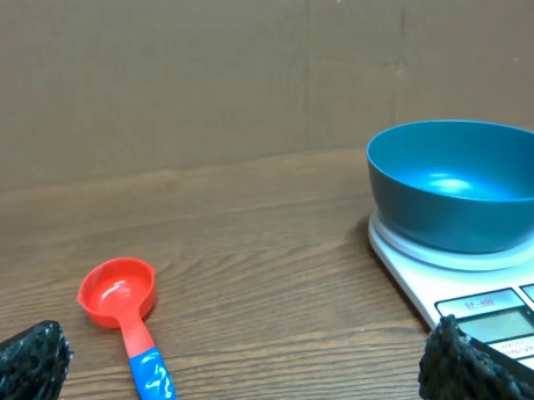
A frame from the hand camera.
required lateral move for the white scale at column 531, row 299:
right
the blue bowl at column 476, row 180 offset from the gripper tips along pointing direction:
29.3 cm
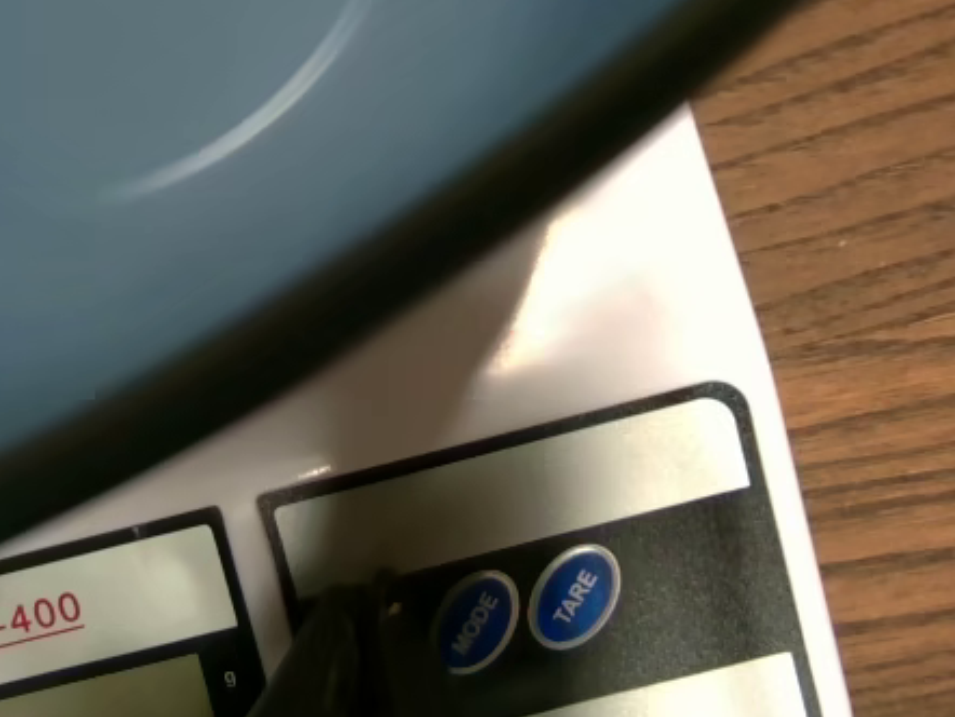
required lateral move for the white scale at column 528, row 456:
right
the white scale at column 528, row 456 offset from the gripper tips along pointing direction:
1.1 cm
